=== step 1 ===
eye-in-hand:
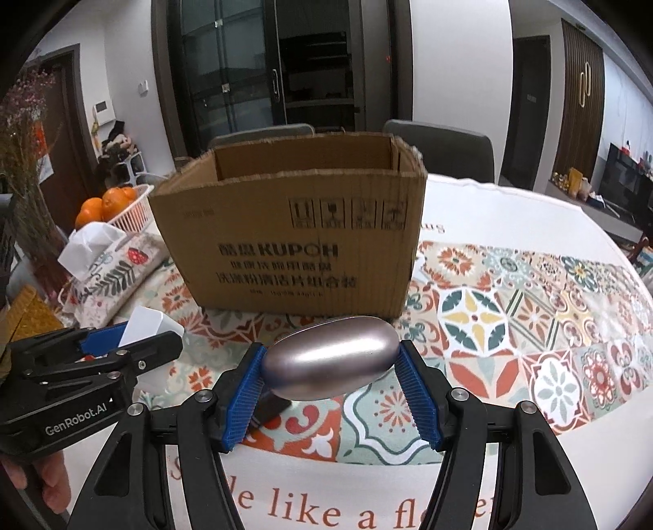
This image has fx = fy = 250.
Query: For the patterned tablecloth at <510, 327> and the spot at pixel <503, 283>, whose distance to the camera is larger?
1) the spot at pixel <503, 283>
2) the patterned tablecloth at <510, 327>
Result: 1
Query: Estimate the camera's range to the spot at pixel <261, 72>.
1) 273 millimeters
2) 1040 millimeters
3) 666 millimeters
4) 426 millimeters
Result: 2
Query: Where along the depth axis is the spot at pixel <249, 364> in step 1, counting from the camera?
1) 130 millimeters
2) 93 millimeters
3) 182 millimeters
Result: 2
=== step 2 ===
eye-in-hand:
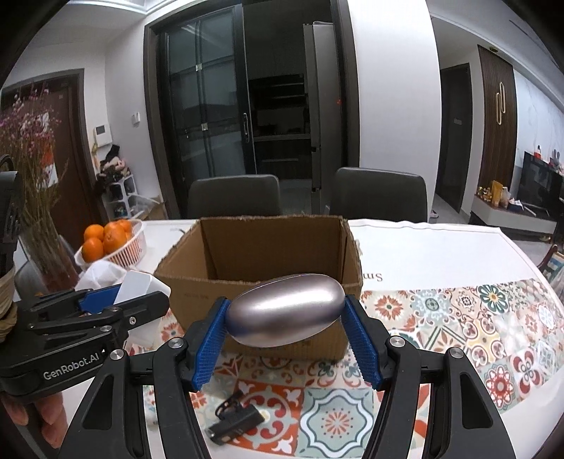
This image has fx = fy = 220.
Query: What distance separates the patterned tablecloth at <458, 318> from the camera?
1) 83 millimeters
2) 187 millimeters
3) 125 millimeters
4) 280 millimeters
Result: 4
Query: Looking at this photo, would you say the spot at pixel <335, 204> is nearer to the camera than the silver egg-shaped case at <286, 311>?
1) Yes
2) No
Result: 2
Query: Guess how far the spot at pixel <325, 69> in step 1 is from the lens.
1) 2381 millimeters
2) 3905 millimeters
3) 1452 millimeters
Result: 1
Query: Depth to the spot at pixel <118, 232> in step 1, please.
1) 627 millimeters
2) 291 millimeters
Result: 2
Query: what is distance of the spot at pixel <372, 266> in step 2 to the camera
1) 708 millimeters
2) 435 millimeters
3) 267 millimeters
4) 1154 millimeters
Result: 2
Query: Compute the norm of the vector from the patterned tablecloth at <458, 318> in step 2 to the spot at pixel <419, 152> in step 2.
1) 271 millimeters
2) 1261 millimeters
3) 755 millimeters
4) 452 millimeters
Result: 2
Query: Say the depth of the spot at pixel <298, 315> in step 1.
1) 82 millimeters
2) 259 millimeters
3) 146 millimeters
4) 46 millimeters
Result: 2
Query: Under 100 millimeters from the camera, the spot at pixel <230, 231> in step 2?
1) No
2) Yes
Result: 1
